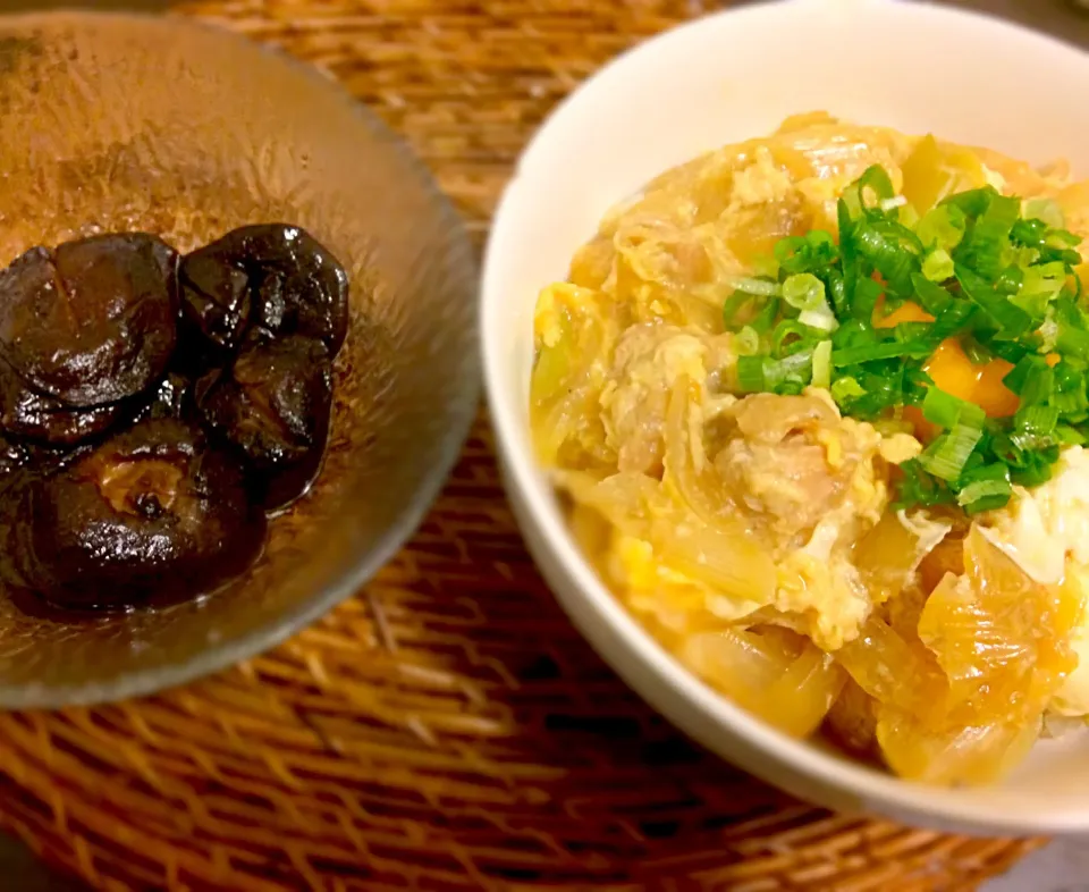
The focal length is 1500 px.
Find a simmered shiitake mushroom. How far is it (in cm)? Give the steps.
Position in the image: (140, 521)
Opposite edges: (19, 557), (244, 494)
Span in the image = √((244 − 19)² + (557 − 494)²) = 234 px
Real span ≈ 4.5 cm
Depth = focal length × real span ÷ span in the image = 1500 × 4.5 ÷ 234 = 28.8 cm
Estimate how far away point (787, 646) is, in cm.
28.8
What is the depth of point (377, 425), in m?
0.309
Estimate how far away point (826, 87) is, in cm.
35.3
